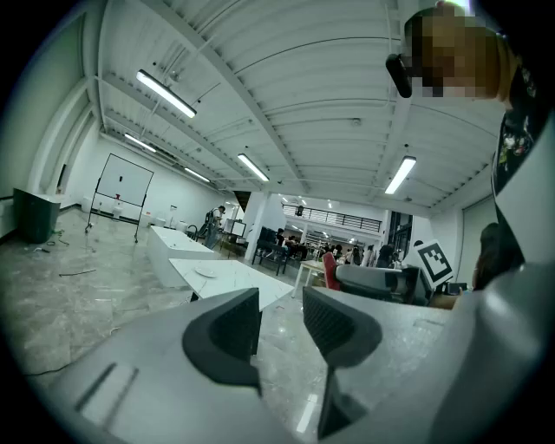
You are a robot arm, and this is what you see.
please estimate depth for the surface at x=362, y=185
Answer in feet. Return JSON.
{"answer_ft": 8.4}

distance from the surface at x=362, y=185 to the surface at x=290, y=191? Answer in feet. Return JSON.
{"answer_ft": 7.5}

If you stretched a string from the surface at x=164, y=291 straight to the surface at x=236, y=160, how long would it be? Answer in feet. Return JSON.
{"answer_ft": 12.2}

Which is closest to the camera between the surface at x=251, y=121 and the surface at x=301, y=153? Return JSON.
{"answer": "surface at x=251, y=121"}

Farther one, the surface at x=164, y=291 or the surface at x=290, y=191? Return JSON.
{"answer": "surface at x=290, y=191"}

